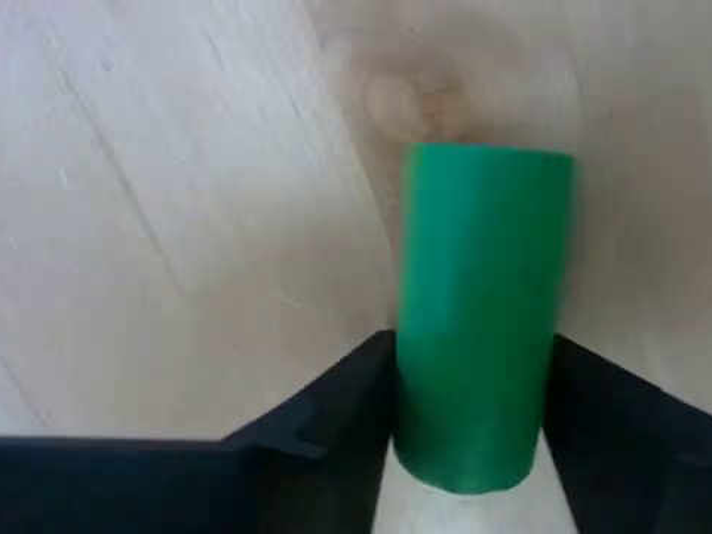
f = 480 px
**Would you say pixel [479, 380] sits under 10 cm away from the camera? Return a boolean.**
True

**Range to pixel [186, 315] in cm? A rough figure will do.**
11 cm

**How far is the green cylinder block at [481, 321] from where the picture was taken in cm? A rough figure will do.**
8 cm

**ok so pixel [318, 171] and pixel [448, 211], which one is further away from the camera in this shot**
Pixel [318, 171]

